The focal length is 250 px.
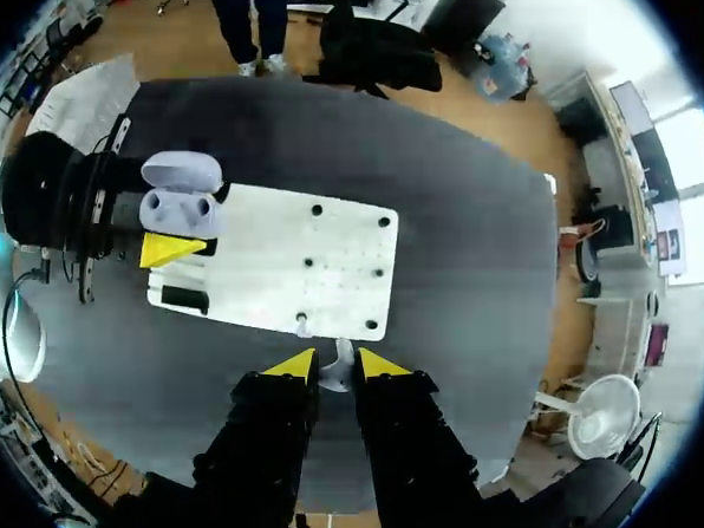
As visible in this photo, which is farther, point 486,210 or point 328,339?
point 486,210

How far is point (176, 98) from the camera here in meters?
0.255

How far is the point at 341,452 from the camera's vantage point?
27.2cm

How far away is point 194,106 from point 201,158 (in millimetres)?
294

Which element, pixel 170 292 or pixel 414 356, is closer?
pixel 170 292

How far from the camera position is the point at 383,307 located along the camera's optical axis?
0.292 meters

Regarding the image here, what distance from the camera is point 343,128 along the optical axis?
0.305 metres

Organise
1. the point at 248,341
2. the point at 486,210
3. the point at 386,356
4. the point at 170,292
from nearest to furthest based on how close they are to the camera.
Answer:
the point at 170,292 → the point at 248,341 → the point at 386,356 → the point at 486,210

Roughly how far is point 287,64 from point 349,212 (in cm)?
139.3

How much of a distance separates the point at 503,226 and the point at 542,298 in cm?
16.9

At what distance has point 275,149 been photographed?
0.933 feet

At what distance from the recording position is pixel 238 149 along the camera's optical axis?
0.898 feet

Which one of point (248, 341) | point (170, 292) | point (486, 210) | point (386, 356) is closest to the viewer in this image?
point (170, 292)

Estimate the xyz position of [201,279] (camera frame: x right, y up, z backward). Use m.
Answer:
(-0.172, -0.018, -0.249)

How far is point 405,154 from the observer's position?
321 millimetres

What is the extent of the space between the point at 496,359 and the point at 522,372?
9.3 cm

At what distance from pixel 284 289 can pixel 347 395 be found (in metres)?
0.152

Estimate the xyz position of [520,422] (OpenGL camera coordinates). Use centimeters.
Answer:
(34.6, -32.3, -34.6)

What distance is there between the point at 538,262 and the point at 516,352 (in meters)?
0.167

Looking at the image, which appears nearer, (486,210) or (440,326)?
(440,326)

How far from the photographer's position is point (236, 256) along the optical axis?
26.0 cm

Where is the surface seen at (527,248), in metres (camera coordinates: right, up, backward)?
(0.311, 0.027, -0.364)

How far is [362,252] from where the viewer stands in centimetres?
29.1
